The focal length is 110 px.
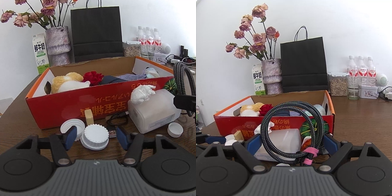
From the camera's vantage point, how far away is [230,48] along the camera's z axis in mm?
612

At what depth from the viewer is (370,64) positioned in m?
0.54

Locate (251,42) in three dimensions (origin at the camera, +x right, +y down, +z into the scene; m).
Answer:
(-0.324, -0.445, 0.759)

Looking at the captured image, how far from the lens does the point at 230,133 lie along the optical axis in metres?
0.27

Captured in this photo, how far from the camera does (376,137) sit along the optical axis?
0.677ft

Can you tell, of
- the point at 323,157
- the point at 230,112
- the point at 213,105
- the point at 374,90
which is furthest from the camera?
the point at 213,105

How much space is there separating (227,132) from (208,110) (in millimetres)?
1330

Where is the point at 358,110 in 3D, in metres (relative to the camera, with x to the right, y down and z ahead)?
(0.245, 0.041, 0.374)

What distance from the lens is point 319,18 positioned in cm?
57.8

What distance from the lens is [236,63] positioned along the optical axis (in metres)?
0.86

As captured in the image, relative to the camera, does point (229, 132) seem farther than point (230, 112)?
No

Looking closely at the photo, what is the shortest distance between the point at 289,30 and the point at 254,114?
2.016 feet

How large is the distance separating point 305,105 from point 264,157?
130mm

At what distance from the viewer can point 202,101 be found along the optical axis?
120.3cm

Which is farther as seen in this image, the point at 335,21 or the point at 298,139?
the point at 335,21

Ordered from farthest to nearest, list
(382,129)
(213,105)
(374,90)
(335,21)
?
1. (213,105)
2. (335,21)
3. (374,90)
4. (382,129)

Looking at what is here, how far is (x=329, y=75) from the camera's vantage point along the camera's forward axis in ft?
1.84

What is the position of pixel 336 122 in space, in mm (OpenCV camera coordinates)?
(127, 71, 314)

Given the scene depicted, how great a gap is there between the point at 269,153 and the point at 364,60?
0.70m

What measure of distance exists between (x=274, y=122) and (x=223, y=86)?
3.361 feet

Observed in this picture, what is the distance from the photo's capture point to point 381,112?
32.8 centimetres

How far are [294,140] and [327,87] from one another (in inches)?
17.81

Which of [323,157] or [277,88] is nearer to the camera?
[323,157]
